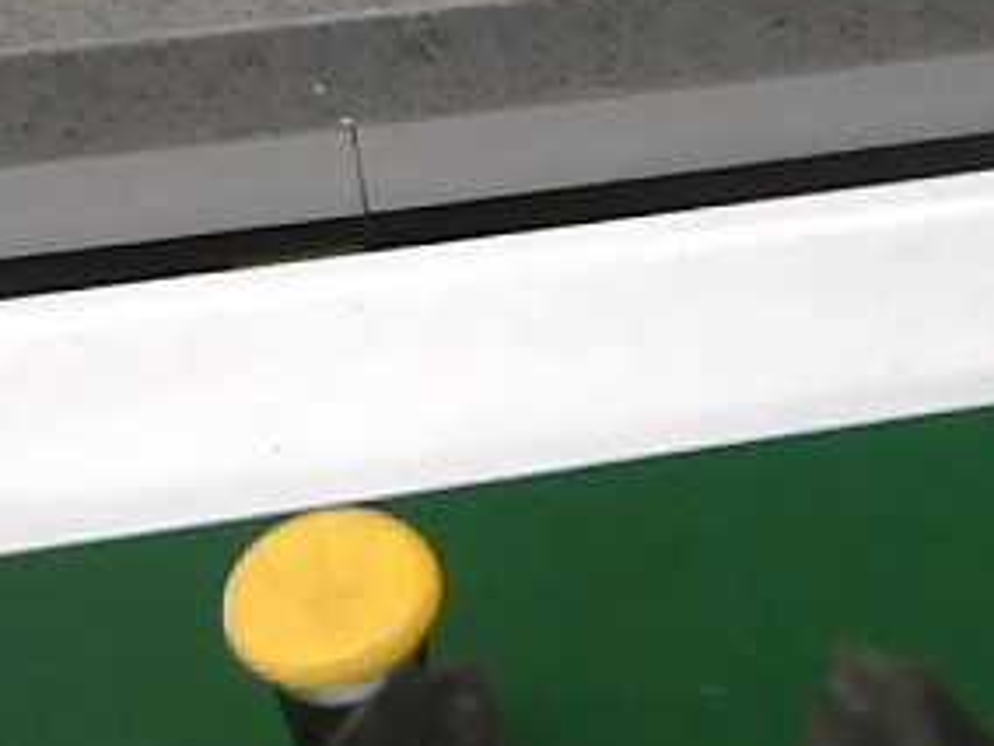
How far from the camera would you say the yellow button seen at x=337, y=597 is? 29.9 centimetres.
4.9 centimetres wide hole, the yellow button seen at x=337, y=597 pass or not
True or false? True.
